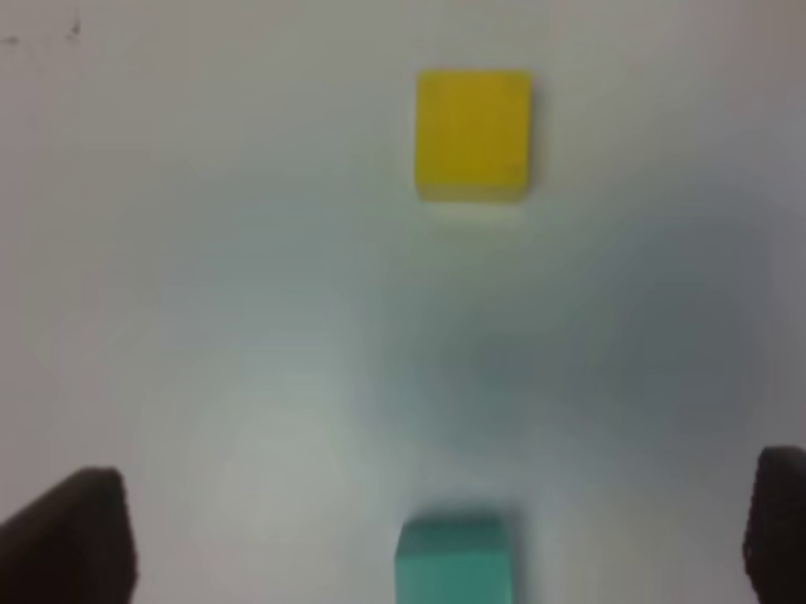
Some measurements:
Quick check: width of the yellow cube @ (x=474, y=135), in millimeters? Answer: 41 mm
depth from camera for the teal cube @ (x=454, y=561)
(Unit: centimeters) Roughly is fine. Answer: 27 cm
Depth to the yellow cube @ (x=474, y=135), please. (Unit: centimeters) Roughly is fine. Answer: 27 cm
